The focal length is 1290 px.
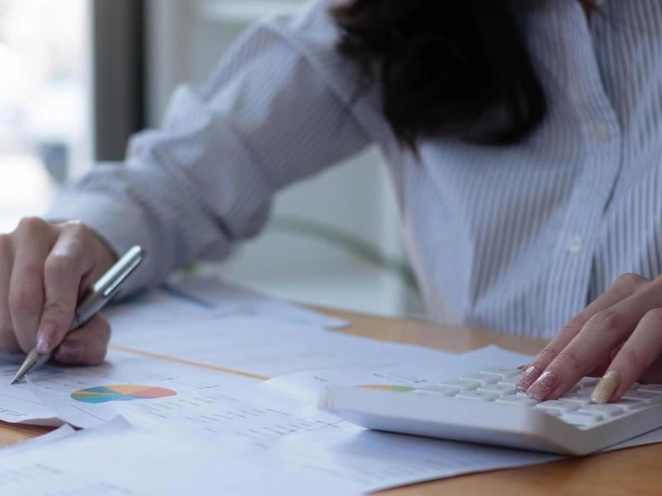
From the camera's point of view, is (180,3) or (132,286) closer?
(132,286)

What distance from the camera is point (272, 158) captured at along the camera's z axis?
1408 millimetres

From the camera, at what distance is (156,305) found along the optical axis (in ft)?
3.93

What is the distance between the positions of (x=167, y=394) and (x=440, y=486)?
24 centimetres

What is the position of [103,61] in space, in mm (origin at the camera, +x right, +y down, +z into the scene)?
(-527, -433, 2957)

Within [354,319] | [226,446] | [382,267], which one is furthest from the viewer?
[382,267]

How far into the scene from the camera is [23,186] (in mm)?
3484

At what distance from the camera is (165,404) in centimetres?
79

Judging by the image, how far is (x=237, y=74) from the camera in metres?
1.44

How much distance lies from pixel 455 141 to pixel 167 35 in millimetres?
1743

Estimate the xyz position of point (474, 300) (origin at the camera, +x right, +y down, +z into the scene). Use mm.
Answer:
(142, 52, 1290)

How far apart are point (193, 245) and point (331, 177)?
5.82 ft

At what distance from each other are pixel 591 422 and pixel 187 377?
294mm

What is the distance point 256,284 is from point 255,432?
236 cm

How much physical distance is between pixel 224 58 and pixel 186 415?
30.7 inches

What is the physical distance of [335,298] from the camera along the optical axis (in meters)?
2.96

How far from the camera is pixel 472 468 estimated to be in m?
0.67

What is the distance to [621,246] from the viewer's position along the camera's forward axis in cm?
117

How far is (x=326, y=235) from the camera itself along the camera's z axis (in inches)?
108

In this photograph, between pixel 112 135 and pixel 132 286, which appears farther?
pixel 112 135

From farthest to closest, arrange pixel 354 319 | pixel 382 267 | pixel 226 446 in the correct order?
pixel 382 267, pixel 354 319, pixel 226 446

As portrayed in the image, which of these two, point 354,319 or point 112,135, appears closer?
point 354,319

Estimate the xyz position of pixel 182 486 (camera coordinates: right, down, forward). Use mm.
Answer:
(-70, 113, 607)
